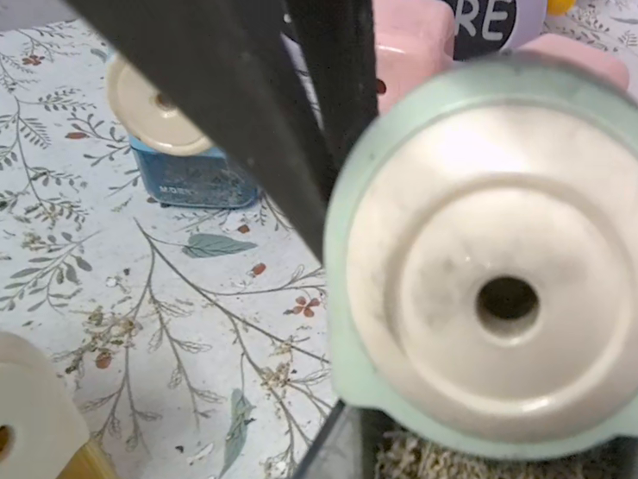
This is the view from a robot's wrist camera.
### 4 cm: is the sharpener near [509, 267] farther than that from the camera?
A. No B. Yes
B.

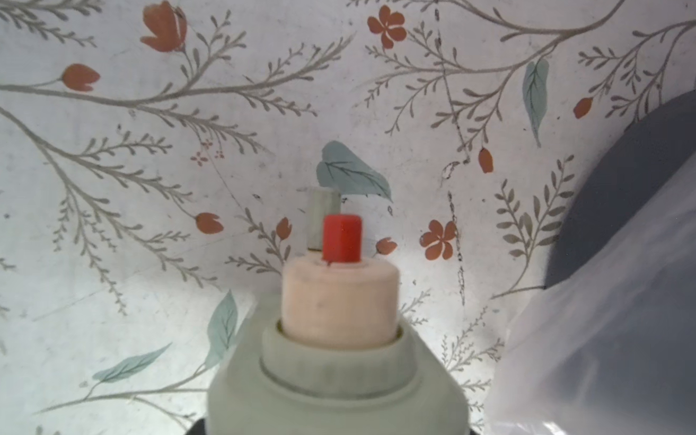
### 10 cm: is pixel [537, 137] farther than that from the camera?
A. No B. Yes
B.

